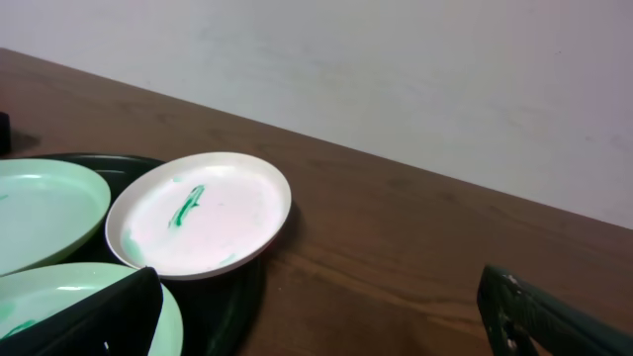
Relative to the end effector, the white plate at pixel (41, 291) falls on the left.
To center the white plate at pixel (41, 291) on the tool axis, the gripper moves 21 centimetres to the left and 11 centimetres down.
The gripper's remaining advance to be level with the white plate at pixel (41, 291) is 12 centimetres.
